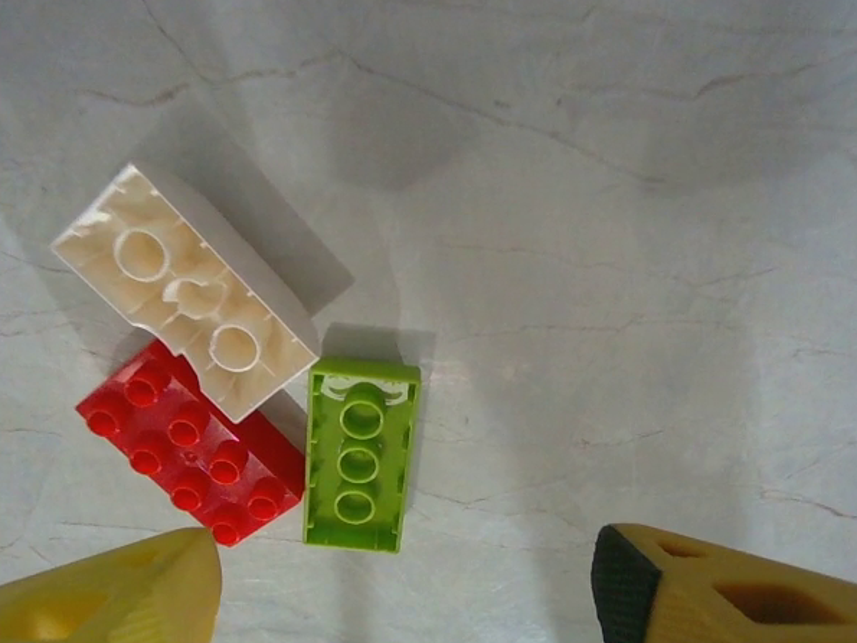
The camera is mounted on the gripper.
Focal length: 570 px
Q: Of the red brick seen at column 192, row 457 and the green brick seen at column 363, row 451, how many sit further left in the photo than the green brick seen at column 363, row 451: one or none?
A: one
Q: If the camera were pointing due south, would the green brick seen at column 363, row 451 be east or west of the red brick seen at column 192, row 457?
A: west
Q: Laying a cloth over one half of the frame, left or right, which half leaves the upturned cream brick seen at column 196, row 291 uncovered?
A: right
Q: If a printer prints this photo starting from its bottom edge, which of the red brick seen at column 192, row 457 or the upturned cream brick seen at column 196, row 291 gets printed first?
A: the red brick
